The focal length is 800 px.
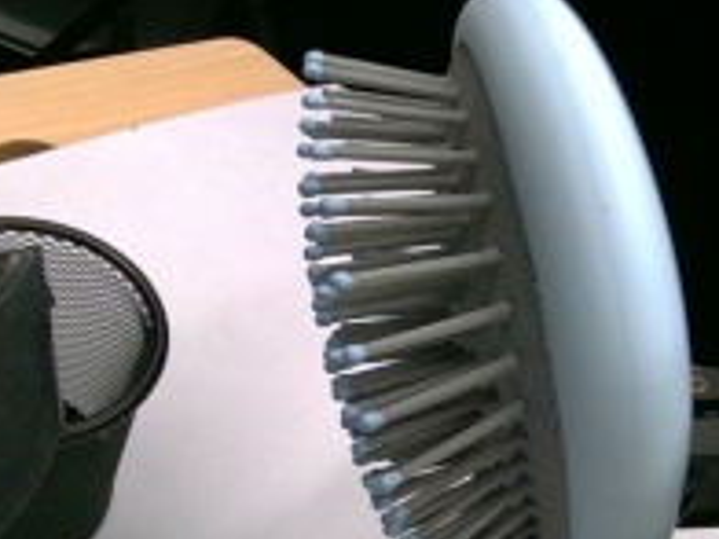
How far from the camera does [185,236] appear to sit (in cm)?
43.8

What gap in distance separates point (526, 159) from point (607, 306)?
17 millimetres

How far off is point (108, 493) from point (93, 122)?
29.3 cm

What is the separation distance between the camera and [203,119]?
1.704ft

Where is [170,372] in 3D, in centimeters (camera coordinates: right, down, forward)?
(-8.8, 4.8, 37.1)

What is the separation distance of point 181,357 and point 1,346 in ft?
0.994

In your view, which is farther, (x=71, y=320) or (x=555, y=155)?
(x=71, y=320)

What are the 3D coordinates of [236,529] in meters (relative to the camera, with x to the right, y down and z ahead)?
(-0.051, 0.108, 0.328)

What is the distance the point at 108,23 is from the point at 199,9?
23.5 cm

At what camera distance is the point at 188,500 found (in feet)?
1.079

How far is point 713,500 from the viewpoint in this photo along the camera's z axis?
0.206 metres

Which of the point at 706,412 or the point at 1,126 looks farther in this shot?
the point at 1,126

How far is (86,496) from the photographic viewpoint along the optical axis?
10.55 inches

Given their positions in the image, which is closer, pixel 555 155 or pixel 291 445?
pixel 555 155

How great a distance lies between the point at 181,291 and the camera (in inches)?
16.10

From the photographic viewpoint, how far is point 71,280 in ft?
0.933

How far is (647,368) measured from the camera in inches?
3.15

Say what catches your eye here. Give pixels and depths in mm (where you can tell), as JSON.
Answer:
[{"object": "brush", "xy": [563, 339], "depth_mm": 82}, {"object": "black mesh cup", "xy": [82, 493]}]
